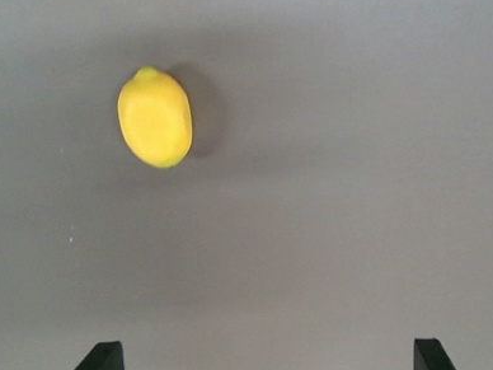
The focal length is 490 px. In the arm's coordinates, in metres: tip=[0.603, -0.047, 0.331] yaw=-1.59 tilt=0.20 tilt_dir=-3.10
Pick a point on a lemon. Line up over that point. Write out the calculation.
Lemon: pixel (153, 103)
Where the gripper would land: (282, 124)
Offset right in the image ≈ -0.110 m
Offset up in the image ≈ 0.032 m
Image right, in the arm's axes = (cos(yaw), sin(yaw)) = (cos(-1.59), sin(-1.59)) = (-0.019, -1.000)
Image up, in the arm's axes = (-sin(yaw), cos(yaw)) = (1.000, -0.019)
Move = offset right × image right + offset up × image up = -0.110 × (-0.019, -1.000) + 0.032 × (1.000, -0.019) = (0.034, 0.109) m
New position = tip + move = (0.603, -0.047) + (0.034, 0.109) = (0.637, 0.062) m
Length of the move = √(0.034² + 0.109²) = 0.114 m
Lined up to begin with (within 0.02 m)? 0.114 ≥ 0.02, so no
